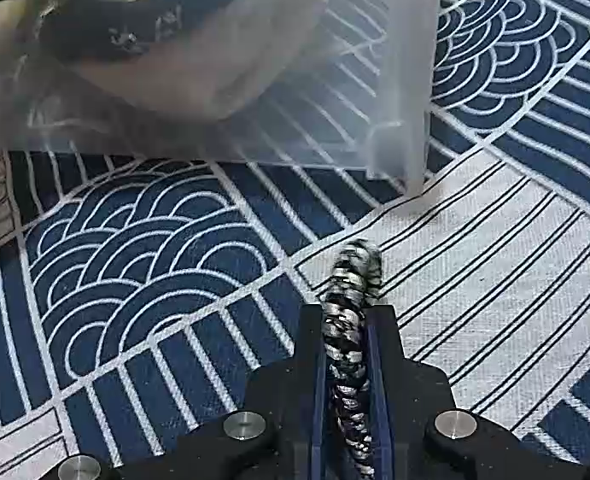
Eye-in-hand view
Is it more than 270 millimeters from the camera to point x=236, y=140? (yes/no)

No

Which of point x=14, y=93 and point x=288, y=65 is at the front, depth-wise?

Going with point x=288, y=65.

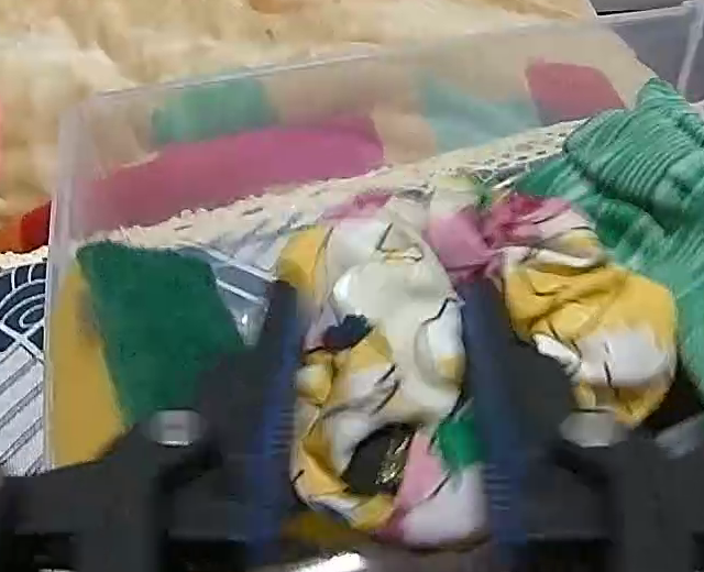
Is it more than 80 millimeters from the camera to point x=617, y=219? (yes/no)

Yes

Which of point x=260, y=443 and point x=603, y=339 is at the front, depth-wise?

Going with point x=260, y=443.

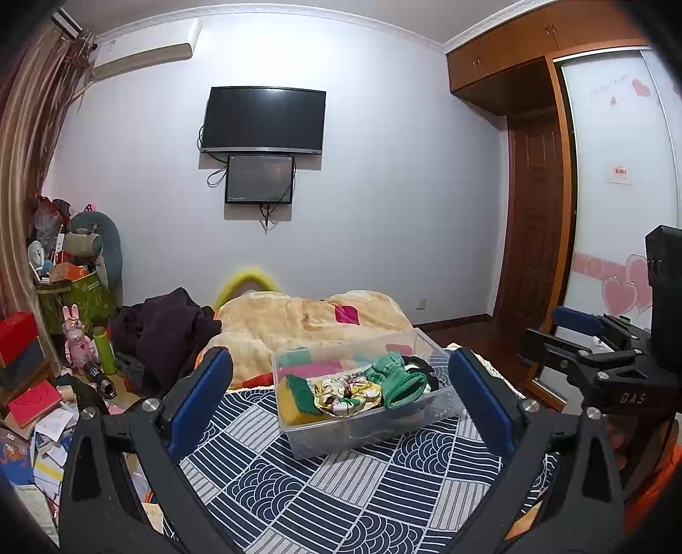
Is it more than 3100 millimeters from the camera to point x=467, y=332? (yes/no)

No

